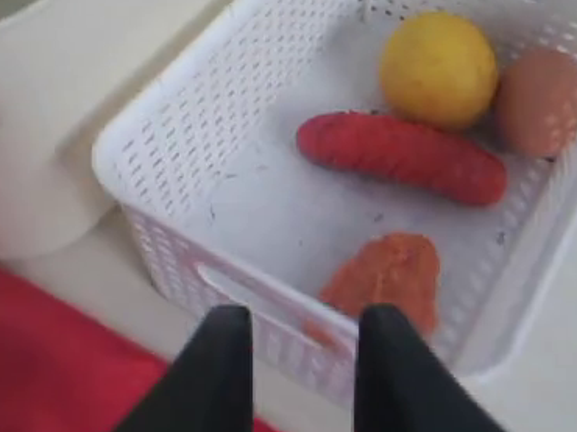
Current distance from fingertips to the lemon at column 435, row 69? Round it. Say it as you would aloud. twenty-three centimetres
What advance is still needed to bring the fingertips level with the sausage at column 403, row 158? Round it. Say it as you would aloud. twenty-one centimetres
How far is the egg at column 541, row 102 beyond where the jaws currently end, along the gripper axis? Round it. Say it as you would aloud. twenty-two centimetres
